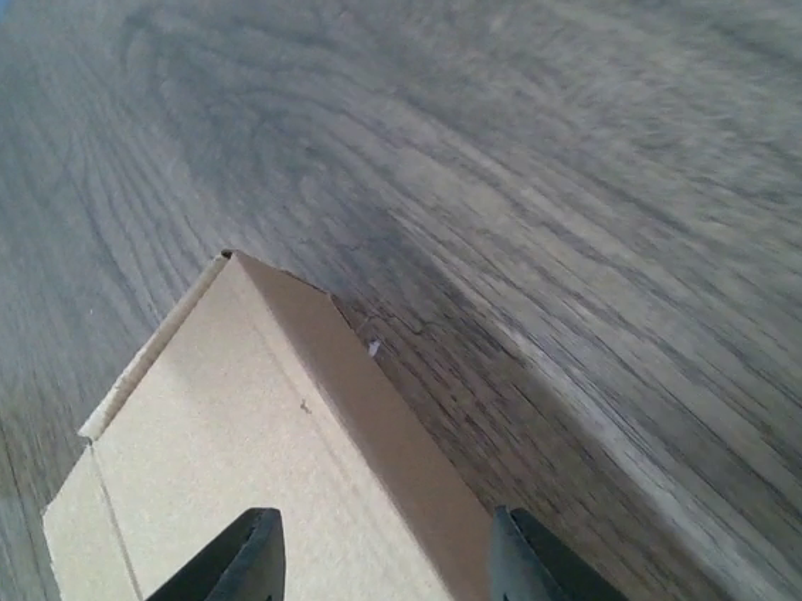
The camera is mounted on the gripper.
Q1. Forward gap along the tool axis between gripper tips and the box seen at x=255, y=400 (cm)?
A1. 5.7cm

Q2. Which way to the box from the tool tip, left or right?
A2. left

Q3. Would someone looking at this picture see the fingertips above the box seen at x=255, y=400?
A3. no

